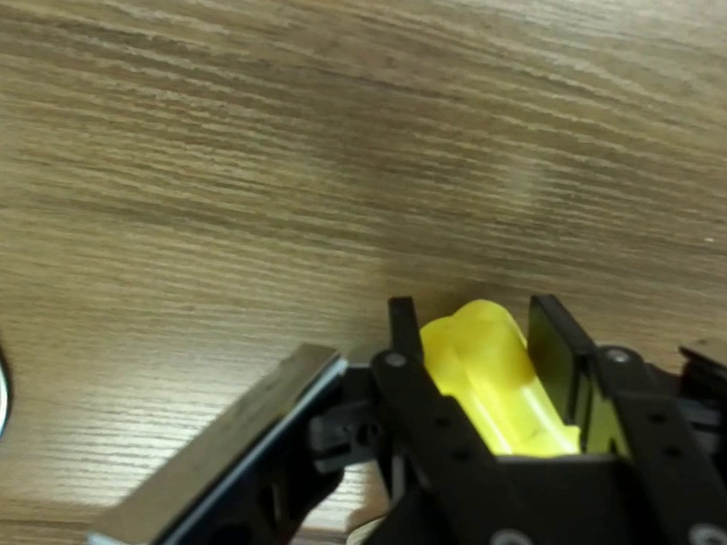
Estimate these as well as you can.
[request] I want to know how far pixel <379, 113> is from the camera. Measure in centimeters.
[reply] 16.9 cm
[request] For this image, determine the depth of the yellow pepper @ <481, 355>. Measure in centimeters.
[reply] 16.2 cm
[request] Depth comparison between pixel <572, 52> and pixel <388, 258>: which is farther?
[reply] Pixel <388, 258>
